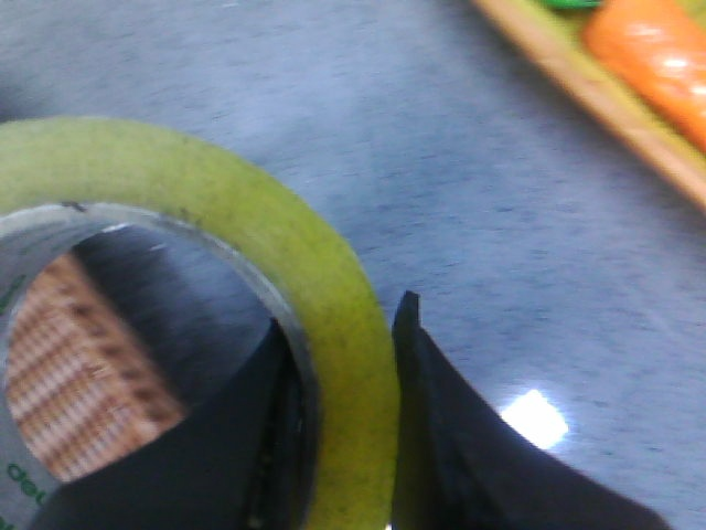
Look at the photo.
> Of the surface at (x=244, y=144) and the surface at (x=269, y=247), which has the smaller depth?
the surface at (x=269, y=247)
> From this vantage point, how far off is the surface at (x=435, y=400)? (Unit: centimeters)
8.6 centimetres
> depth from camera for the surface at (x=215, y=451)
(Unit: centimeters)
7.0 centimetres
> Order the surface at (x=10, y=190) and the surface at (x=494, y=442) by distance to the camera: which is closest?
the surface at (x=494, y=442)
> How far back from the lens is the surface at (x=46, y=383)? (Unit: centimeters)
27.3 centimetres
